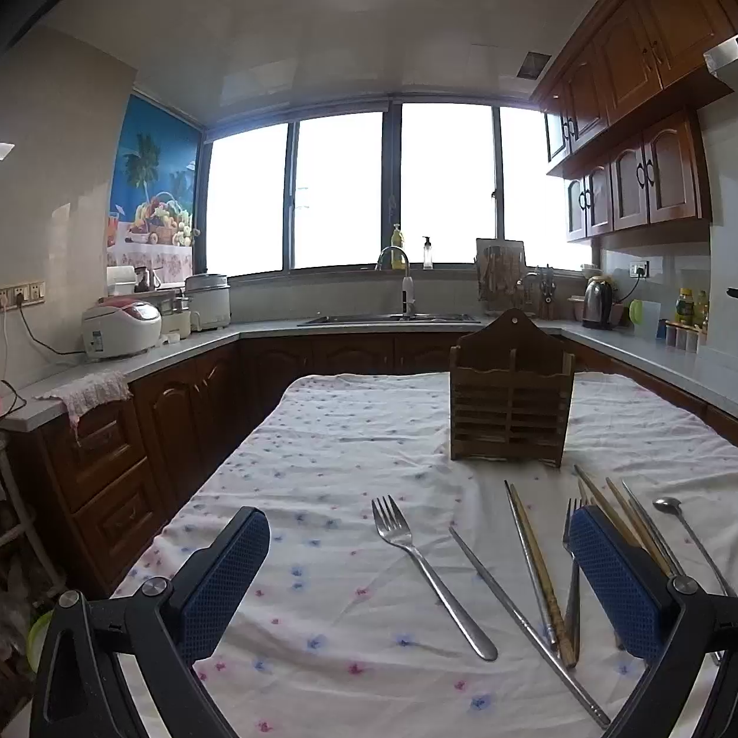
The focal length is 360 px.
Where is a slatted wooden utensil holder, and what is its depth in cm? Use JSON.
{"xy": [511, 374], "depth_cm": 40.4}
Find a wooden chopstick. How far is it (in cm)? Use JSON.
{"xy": [567, 656], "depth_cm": 17.4}
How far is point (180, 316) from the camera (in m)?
1.34
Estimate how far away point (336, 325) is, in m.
1.47
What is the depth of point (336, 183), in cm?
191.7
